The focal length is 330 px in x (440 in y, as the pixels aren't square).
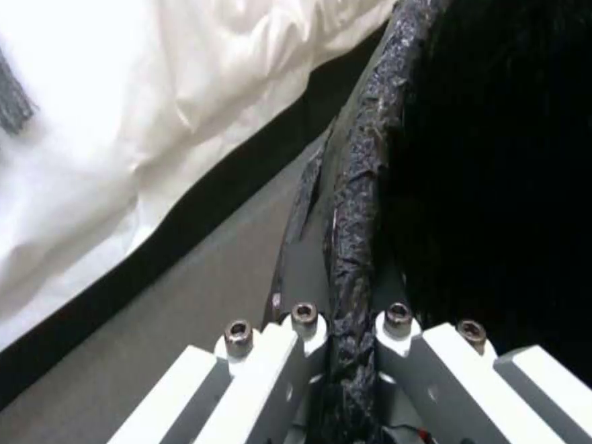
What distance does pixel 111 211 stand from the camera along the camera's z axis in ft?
0.90

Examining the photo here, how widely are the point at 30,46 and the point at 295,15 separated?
28.0 cm

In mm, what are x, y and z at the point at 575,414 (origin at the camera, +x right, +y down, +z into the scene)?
(54, 28, 61)

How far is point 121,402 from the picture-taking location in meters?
0.43

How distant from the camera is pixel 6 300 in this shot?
0.798 feet

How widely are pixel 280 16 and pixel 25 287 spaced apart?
0.32 m

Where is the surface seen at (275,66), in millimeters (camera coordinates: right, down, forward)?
(-25, -146, 415)

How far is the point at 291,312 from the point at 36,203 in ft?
0.76

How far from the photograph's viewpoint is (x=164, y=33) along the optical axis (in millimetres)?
292

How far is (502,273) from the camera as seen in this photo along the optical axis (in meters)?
0.21

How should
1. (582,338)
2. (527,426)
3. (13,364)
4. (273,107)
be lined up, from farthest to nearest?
(273,107), (13,364), (582,338), (527,426)

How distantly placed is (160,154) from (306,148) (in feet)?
1.07

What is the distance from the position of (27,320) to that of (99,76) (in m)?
0.16

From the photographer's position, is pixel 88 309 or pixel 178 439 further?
pixel 88 309

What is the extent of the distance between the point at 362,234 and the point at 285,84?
0.38 metres

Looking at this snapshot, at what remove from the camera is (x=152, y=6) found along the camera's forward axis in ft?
0.92

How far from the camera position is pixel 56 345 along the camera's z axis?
339mm

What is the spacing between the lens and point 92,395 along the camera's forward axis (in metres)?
0.40

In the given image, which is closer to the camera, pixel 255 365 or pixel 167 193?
pixel 255 365

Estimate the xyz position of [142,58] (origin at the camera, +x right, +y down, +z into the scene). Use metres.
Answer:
(-0.127, -0.102, 0.276)

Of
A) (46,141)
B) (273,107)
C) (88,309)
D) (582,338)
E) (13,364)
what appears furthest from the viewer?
(273,107)

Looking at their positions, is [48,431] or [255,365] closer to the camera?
[255,365]

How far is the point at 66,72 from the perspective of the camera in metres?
0.23
